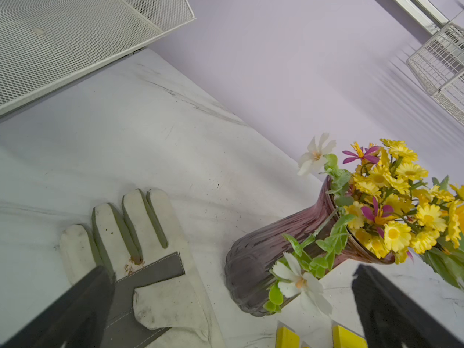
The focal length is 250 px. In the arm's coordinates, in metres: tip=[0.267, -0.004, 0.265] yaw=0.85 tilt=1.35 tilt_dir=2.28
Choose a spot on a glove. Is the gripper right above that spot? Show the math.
Glove: at (157, 289)
Spot straight below the gripper: below the picture
Offset right in the picture ≈ 0.037 m
Offset up in the picture ≈ 0.075 m
Picture right, in the arm's axes = (cos(yaw), sin(yaw)) = (cos(0.85), sin(0.85)) = (0.660, 0.751)
Picture up, in the arm's axes = (-sin(yaw), cos(yaw)) = (-0.751, 0.660)
Move = offset right * picture right + offset up * picture up = 0.037 * (0.660, 0.751) + 0.075 * (-0.751, 0.660) = (-0.032, 0.077) m
Goal = tip + move = (0.267, -0.004) + (-0.032, 0.077) = (0.235, 0.073) m
Distance to move = sqrt((-0.032)^2 + 0.077^2) = 0.083 m
Lined up (within 0.02 m)? 0.083 >= 0.02, so no
